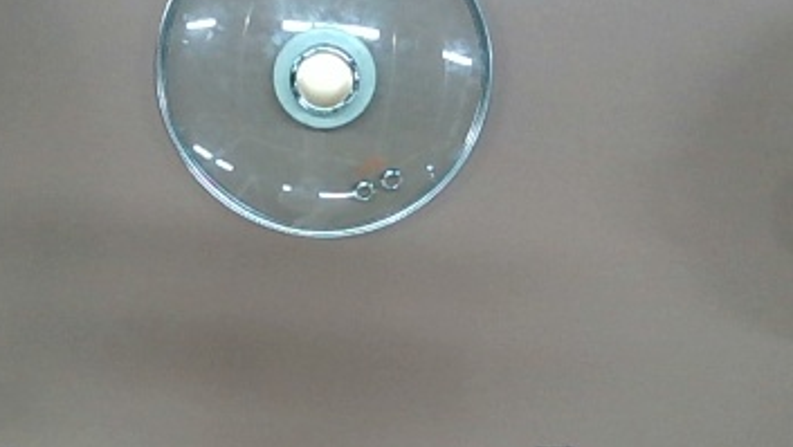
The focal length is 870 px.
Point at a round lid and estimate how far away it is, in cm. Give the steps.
Location: (324, 52)
Opposite edges: (158, 69), (490, 69)
Span in pixels = 490 - 158 = 332 px
Real span ≈ 23.8 cm
Distance from the camera = focal length × real span / span in pixels = 870 × 23.8 / 332 = 62.4 cm
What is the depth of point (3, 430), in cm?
66.0
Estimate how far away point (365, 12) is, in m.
0.620
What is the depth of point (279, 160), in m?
0.633
